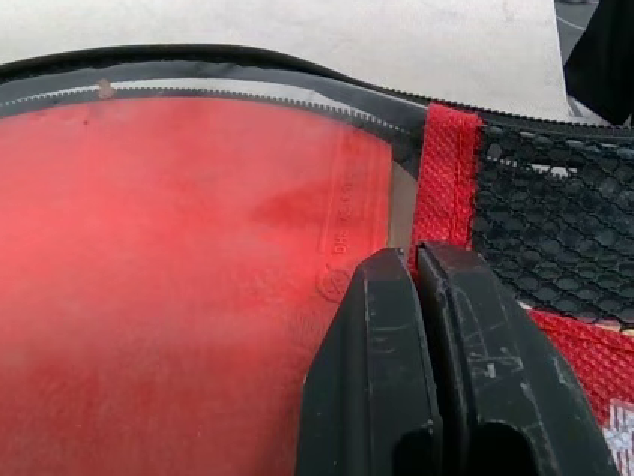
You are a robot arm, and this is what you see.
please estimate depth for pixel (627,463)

The depth is 0.088 metres.

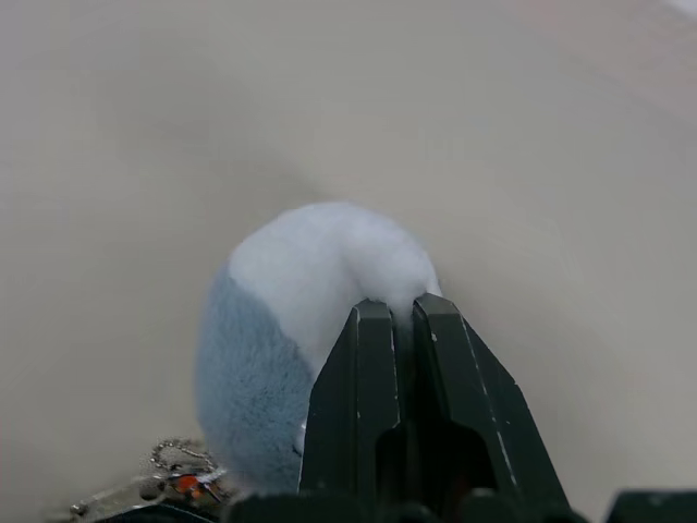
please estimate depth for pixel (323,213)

The depth is 0.105 metres.

